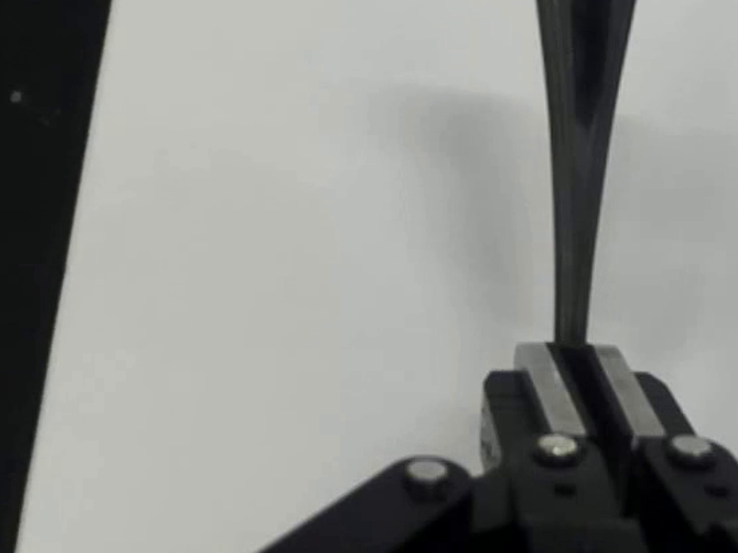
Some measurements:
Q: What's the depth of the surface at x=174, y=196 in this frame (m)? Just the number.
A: 0.238
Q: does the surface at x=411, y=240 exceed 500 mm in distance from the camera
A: No
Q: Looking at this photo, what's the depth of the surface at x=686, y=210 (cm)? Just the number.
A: 19.8
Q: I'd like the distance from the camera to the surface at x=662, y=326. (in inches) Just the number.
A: 7.9
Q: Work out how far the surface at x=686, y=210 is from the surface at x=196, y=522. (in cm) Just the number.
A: 13.4
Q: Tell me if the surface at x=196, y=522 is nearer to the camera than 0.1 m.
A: No
